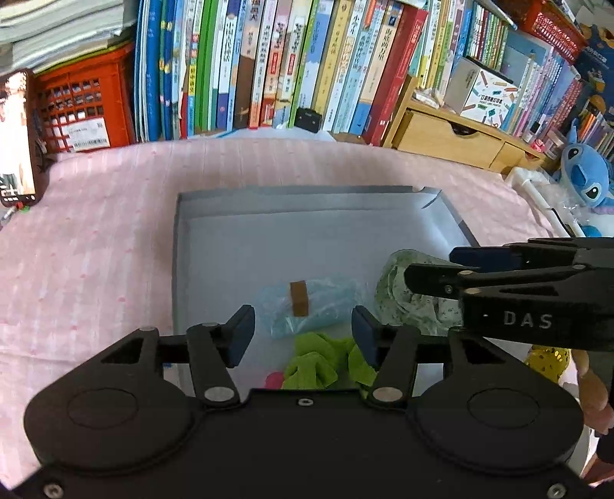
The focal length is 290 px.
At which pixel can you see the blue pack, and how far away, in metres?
[307, 307], 0.208 metres

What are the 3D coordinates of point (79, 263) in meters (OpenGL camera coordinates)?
(-0.201, -0.018, -0.196)

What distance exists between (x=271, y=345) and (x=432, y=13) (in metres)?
0.480

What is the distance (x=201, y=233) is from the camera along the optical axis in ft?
0.792

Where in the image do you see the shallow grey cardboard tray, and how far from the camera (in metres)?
(180, 246), 0.213 metres

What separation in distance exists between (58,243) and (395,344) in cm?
29.4

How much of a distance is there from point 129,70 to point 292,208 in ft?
0.838

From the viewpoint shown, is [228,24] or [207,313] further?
[228,24]

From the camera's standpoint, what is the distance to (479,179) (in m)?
0.436

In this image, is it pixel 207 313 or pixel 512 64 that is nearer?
pixel 207 313

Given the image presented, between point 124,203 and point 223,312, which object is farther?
point 124,203

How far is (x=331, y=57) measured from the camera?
33.4 cm

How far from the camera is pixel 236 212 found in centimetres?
26.0

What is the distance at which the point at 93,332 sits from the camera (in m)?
0.167

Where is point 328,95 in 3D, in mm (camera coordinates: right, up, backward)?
(33, 216, -381)

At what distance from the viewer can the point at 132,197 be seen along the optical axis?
0.832ft

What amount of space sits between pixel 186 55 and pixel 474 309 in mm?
354

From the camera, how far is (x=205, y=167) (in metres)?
0.307

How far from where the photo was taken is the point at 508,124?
414mm
